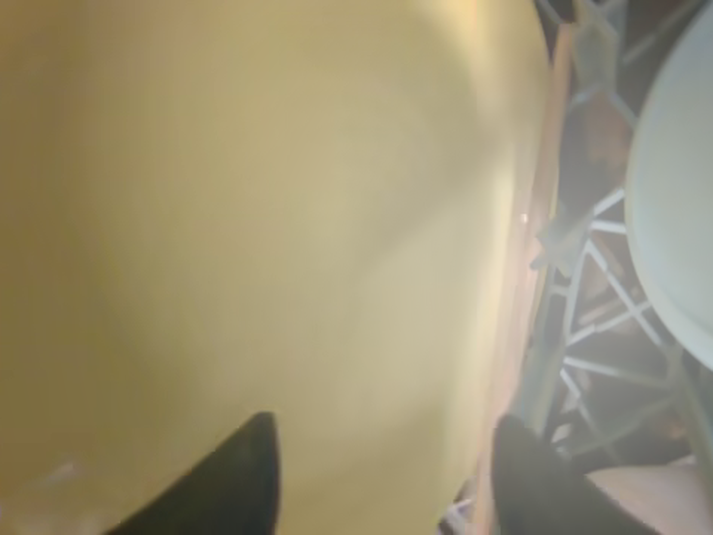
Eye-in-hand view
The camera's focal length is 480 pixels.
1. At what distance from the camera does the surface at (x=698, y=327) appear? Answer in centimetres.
10.9
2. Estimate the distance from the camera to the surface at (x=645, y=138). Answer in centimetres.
12.1
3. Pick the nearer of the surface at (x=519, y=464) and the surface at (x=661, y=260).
surface at (x=519, y=464)
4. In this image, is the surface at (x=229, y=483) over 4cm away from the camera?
Yes
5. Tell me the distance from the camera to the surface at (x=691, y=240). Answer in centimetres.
11.0
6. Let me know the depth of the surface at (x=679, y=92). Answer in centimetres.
11.1
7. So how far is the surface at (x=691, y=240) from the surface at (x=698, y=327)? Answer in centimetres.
2.1
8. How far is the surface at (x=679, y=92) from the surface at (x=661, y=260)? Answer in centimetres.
4.1
